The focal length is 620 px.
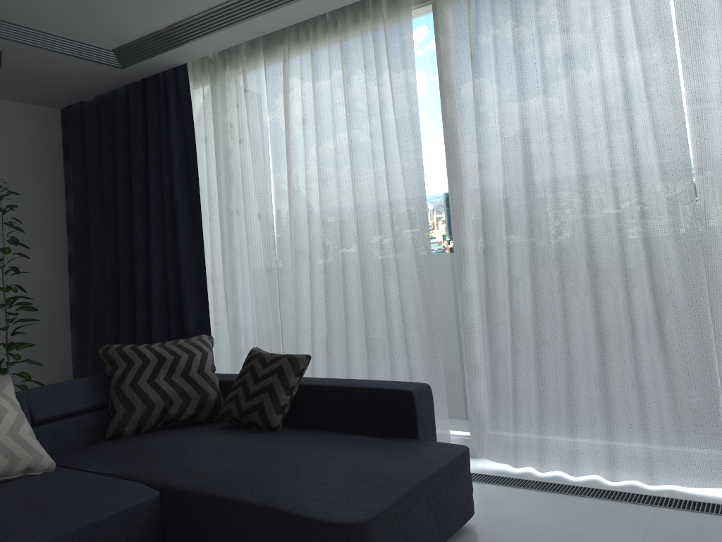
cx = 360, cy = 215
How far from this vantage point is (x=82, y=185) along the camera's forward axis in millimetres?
5067

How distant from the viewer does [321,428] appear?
295 cm

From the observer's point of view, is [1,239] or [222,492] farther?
[1,239]

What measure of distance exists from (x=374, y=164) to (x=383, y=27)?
78cm

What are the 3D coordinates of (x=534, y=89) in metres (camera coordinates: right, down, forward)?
(0.85, -0.62, 3.05)

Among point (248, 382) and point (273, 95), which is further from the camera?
point (273, 95)

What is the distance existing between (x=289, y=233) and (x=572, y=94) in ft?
6.32

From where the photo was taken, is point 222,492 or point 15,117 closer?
point 222,492

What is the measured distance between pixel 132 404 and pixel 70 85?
8.88 feet

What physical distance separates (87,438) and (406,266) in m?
1.81

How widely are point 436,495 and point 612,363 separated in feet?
3.55

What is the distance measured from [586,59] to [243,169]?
223 centimetres

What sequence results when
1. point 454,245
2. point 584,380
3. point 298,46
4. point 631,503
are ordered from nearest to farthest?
point 631,503 < point 584,380 < point 454,245 < point 298,46

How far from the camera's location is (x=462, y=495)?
7.84 feet

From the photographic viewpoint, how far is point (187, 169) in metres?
4.40

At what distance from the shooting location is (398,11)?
3.52 metres

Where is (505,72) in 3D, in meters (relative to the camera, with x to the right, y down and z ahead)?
(0.73, -0.72, 3.14)

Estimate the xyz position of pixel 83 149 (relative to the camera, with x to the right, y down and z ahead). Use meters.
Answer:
(-2.27, -0.53, 5.09)

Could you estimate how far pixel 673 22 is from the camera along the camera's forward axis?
2.90 meters

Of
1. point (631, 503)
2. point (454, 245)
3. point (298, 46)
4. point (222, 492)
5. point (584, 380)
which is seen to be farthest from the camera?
point (298, 46)

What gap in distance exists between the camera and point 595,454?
2.86 meters

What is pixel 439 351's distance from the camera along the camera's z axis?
3.33 metres

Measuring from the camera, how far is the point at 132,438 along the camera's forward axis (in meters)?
2.93
